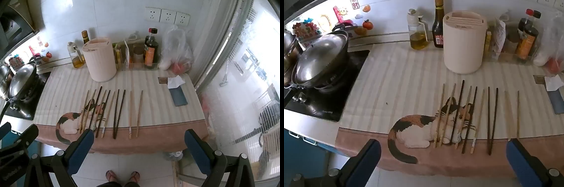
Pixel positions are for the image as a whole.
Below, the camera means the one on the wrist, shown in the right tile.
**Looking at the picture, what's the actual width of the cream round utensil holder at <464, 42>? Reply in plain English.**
About 13.9 centimeters across.

